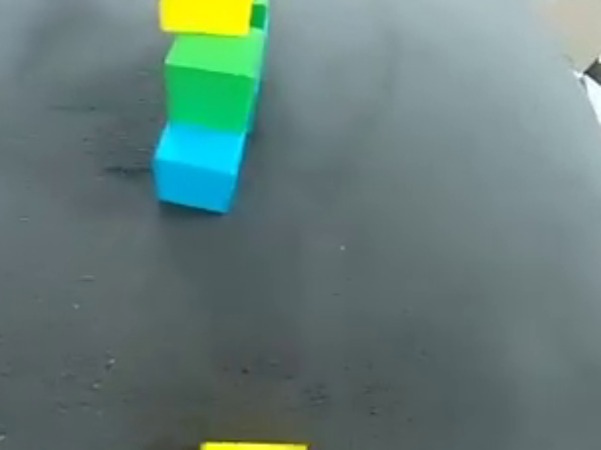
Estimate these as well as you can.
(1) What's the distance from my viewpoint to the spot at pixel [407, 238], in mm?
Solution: 196 mm
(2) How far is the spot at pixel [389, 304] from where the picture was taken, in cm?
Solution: 17.7 cm
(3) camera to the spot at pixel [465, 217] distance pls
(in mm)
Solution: 214 mm
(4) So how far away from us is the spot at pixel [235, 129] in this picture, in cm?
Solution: 15.4 cm
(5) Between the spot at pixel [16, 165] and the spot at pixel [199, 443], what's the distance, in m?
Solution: 0.150 m
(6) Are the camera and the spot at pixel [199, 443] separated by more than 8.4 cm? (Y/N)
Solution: Y
